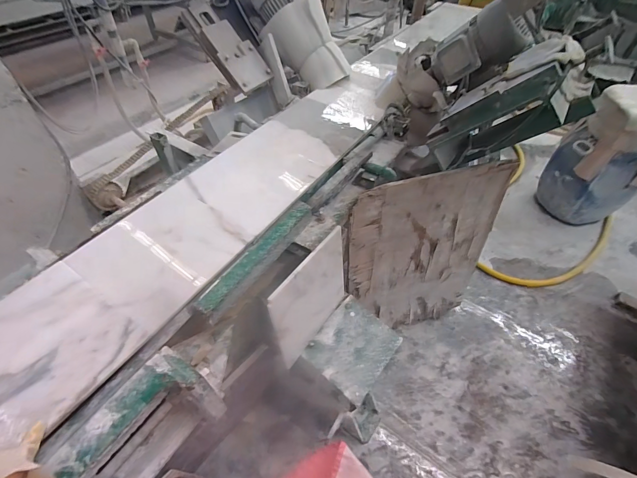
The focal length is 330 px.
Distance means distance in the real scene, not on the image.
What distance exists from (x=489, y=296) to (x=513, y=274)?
7.98 inches

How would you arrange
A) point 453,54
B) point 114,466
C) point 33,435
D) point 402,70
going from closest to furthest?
point 33,435
point 114,466
point 453,54
point 402,70

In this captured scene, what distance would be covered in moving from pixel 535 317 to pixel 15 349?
70.27 inches

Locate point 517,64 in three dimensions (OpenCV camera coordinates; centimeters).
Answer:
(47.0, -41.2, 76.9)

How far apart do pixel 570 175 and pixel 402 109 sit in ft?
3.802

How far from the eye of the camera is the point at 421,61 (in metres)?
1.068

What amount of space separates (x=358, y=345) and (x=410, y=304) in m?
0.434

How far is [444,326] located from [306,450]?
75.6cm

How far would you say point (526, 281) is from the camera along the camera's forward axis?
1.588 meters

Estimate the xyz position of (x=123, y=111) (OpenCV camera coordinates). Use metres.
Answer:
(-1.317, -0.860, 2.197)

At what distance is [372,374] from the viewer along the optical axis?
37.95 inches

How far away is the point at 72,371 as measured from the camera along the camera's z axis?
56.0 centimetres

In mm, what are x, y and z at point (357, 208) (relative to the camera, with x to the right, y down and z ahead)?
(111, -86, 929)

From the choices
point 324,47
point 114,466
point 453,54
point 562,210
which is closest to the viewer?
point 114,466

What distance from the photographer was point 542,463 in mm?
1108

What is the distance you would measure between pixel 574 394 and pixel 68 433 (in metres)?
1.608

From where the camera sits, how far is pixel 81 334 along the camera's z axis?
61.2cm

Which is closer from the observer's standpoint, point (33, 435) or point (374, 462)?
point (33, 435)

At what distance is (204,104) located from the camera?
71.30 inches

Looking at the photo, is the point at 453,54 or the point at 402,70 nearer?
the point at 453,54

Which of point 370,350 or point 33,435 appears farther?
point 370,350

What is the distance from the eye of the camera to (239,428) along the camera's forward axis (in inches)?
47.68

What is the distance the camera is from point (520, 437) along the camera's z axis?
1161mm
